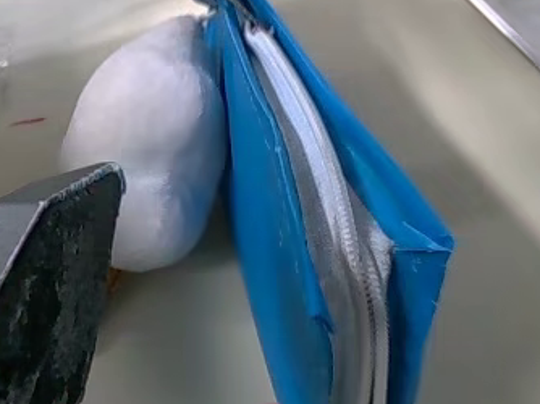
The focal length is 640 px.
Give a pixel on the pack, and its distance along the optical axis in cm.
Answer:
(293, 243), 11.7 cm

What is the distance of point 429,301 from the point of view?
0.099 meters

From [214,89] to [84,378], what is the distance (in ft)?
0.378

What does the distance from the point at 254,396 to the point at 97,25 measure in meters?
0.243

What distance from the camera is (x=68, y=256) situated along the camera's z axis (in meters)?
0.080

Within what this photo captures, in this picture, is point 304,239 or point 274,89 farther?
point 274,89

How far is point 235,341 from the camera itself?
0.612ft

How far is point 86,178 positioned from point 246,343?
10.8cm

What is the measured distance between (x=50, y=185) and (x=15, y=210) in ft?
0.036

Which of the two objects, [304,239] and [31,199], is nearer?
[31,199]

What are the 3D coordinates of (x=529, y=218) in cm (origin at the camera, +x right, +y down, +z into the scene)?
(8.0, 0.5, 19.7)

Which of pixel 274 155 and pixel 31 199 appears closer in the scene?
pixel 31 199

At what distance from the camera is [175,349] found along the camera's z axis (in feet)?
0.615

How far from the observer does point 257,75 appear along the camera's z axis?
145 mm

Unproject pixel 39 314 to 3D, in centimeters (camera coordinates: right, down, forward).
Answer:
(-2.5, 1.2, 7.1)

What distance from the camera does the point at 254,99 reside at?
141 millimetres

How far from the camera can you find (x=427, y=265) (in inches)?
3.76

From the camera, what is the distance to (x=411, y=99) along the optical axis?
0.813 ft
